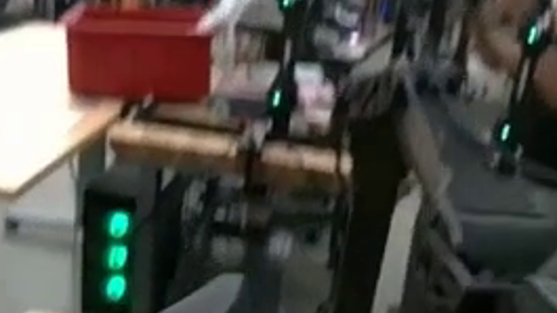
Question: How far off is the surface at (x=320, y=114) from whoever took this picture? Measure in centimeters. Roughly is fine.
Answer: 191 centimeters

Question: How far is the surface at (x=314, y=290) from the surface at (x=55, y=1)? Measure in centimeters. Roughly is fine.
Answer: 342 centimeters

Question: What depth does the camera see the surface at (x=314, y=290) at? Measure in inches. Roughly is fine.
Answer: 104 inches

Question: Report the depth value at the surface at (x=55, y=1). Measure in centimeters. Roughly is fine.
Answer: 509 centimeters

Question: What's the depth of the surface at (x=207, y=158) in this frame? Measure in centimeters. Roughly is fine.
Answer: 176 centimeters

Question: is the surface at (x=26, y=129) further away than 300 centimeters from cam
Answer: No

